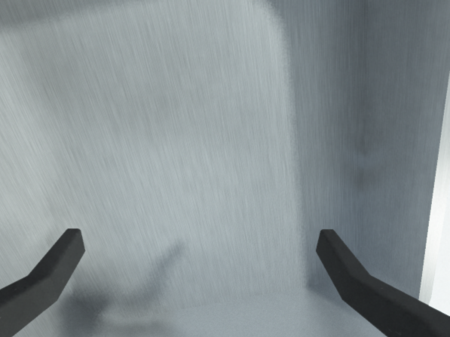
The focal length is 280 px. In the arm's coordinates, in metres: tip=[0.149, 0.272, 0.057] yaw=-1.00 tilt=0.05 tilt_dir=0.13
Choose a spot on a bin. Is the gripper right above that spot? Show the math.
Bin: at (206, 169)
Where the gripper would land: (199, 162)
Error right in the picture ≈ 0.005 m
Error up in the picture ≈ -0.005 m
Picture right, in the arm's axes = (cos(yaw), sin(yaw)) = (cos(-1.00), sin(-1.00)) = (0.540, -0.841)
Picture up, in the arm's axes = (-sin(yaw), cos(yaw)) = (0.841, 0.540)
Move = error right * picture right + error up * picture up = 0.005 * (0.540, -0.841) + (-0.005) * (0.841, 0.540) = (-0.002, -0.007) m
Goal = tip + move = (0.149, 0.272) + (-0.002, -0.007) = (0.147, 0.265) m
Length of the move = sqrt((-0.002)^2 + (-0.007)^2) = 0.007 m
Lined up (within 0.02 m)? 0.007 < 0.02, so yes
